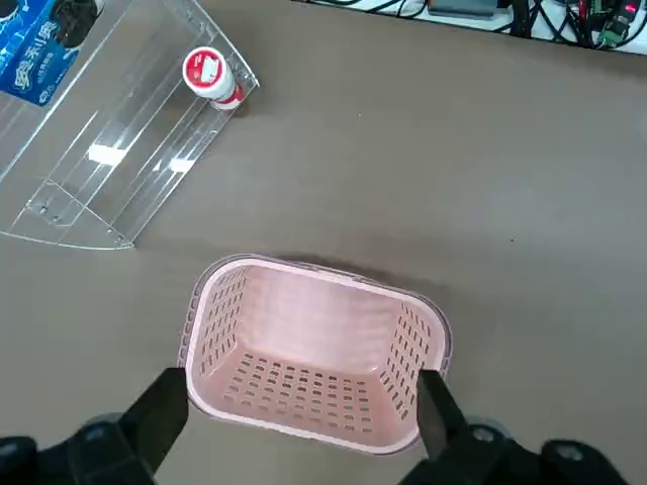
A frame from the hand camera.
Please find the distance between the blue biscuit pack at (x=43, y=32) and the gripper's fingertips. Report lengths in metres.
0.382
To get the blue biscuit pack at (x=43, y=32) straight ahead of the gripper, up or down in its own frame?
up
